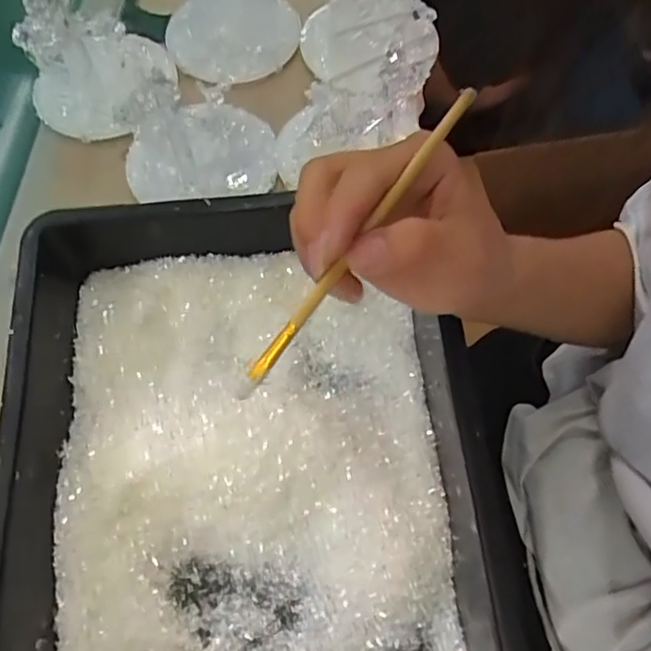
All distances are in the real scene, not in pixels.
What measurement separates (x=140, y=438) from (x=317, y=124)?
0.252 m

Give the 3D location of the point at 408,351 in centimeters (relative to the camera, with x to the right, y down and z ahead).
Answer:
(5.9, 1.8, 41.6)

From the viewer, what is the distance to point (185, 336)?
1.364 feet

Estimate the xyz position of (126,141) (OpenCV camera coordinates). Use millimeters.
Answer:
(-176, -163, 514)

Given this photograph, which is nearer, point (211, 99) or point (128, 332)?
point (128, 332)

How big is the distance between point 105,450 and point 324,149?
0.266m

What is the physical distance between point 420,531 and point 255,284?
7.92 inches

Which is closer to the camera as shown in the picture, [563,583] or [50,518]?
[50,518]

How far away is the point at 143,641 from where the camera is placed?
350mm

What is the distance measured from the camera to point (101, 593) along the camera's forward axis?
35.0 centimetres

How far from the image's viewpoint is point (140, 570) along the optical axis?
0.355m

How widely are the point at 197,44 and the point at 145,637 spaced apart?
0.511 meters

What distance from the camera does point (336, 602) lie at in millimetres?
362

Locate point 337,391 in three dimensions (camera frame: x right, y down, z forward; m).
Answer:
(0.009, 0.048, 0.421)

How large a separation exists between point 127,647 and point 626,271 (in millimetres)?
422

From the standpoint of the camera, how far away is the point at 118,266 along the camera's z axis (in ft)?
1.402

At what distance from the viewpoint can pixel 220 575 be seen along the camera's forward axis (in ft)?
1.227

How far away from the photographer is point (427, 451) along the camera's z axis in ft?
1.241

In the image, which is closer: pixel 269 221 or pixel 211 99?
pixel 269 221

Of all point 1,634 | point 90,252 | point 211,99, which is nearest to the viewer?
point 1,634

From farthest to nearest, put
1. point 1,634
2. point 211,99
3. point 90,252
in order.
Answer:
1. point 211,99
2. point 90,252
3. point 1,634

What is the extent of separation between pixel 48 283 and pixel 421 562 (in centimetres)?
30.4

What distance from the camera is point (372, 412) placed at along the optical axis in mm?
404
